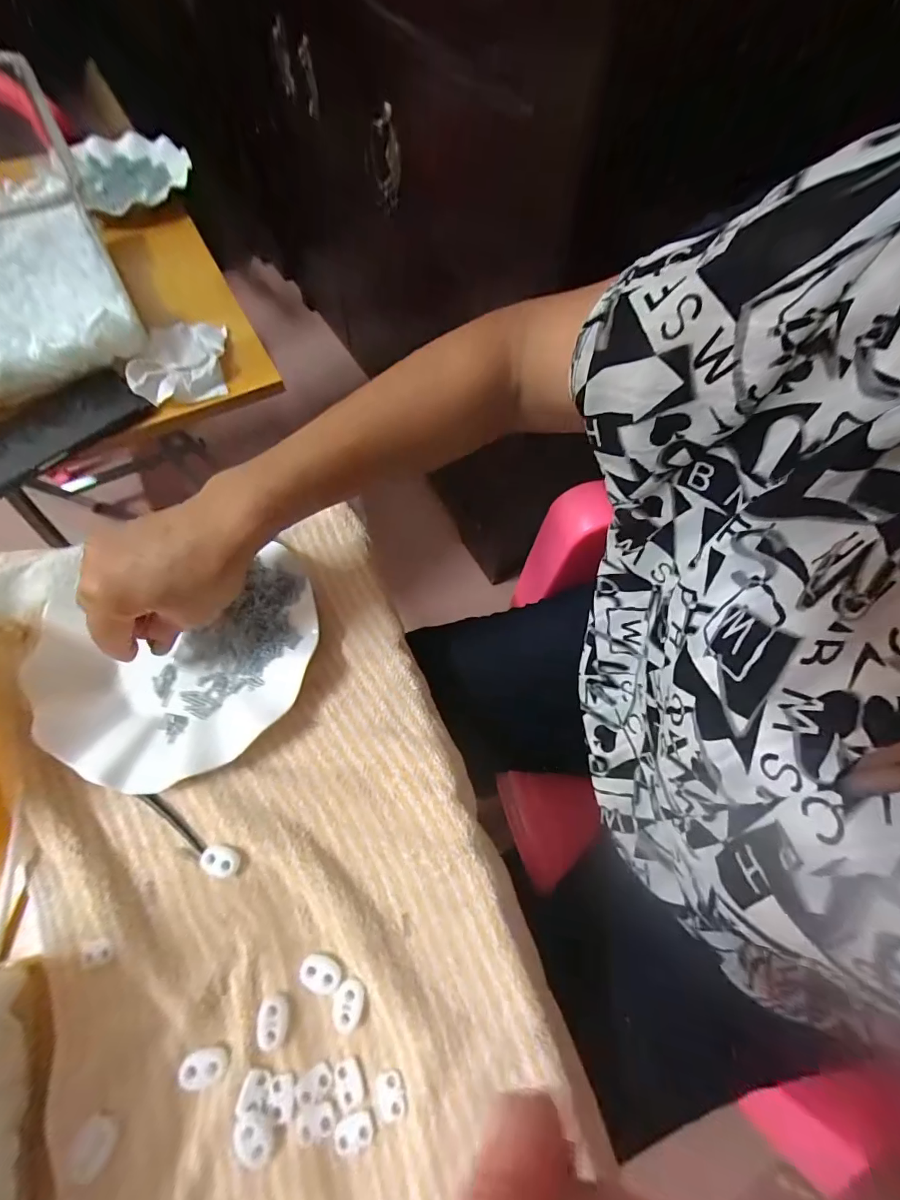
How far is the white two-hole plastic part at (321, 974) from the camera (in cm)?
24.6
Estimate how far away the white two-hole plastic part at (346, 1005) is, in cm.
24.1
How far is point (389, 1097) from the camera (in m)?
0.225
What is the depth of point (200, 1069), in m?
0.225
